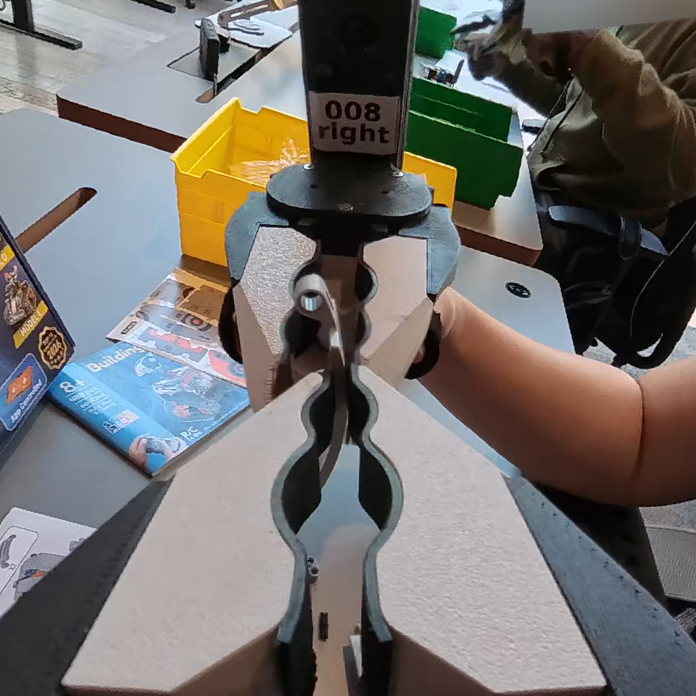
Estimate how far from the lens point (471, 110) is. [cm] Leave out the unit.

104.8

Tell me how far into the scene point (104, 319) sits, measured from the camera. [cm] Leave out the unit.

50.8

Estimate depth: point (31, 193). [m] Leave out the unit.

0.637

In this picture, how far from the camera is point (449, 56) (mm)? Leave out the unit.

1702

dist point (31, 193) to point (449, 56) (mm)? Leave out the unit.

1384

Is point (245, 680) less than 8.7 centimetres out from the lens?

Yes.

